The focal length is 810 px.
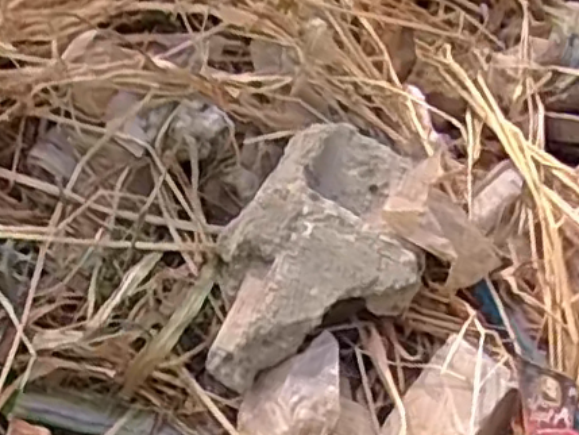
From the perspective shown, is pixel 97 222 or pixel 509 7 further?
pixel 509 7

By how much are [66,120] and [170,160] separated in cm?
10.7

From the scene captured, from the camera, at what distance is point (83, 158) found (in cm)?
81.4

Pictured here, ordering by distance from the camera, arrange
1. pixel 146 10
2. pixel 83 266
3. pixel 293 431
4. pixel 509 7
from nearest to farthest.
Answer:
pixel 293 431, pixel 83 266, pixel 146 10, pixel 509 7

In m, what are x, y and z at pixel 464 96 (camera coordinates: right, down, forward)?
(0.206, -0.142, 0.947)

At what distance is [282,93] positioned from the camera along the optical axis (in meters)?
0.854

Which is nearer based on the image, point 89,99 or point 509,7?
point 89,99

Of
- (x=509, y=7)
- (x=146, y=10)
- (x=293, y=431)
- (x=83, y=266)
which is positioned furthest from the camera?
(x=509, y=7)

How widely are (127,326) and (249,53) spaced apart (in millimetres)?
328

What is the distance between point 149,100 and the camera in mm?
801

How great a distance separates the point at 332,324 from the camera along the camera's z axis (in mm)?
829

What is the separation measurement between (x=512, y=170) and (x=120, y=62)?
0.430 m

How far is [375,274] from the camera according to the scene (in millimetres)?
747

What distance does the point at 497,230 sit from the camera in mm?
876

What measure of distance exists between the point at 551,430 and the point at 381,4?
551 mm

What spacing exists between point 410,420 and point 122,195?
347mm

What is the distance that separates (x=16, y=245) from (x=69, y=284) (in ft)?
0.195

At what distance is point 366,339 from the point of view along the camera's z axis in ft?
2.589

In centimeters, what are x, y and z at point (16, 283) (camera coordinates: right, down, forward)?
(-25.0, 6.0, 75.3)

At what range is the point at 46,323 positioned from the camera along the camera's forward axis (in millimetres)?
767

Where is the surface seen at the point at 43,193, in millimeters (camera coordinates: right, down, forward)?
(-239, -23, 798)

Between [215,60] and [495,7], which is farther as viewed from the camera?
[495,7]

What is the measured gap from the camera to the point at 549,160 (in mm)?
877
